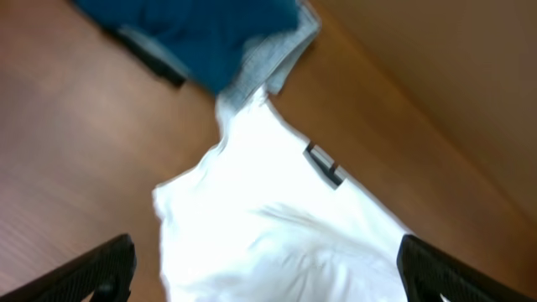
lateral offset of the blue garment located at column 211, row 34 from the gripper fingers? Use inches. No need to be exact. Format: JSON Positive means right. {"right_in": -3}
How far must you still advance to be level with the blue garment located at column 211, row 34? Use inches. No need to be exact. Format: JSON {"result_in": 12}
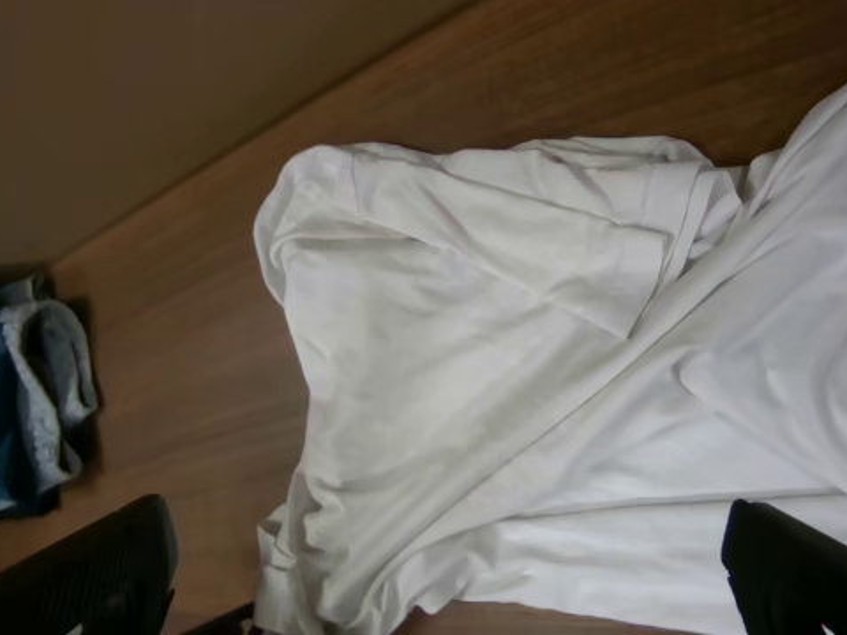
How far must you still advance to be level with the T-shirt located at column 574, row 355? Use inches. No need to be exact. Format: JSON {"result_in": 8}
